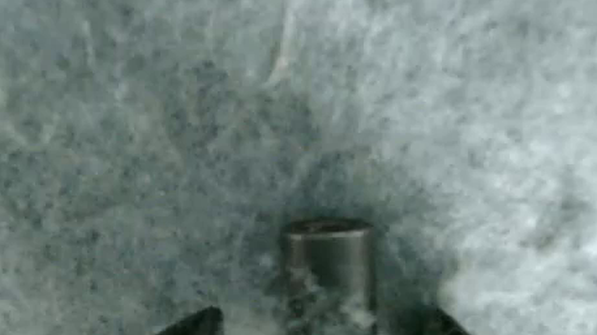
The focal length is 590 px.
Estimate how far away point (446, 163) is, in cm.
11.4
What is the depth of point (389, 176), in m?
0.115
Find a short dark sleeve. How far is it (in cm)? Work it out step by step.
Position in the image: (329, 312)
Opposite edges: (285, 314), (375, 313)
Apparent size = sqrt((375 - 285)^2 + (314 - 313)^2) = 90 px
Actual size ≈ 1.7 cm
Depth = focal length * actual size / apparent size = 590 * 1.7 / 90 = 11.1 cm
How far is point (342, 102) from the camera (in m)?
0.114
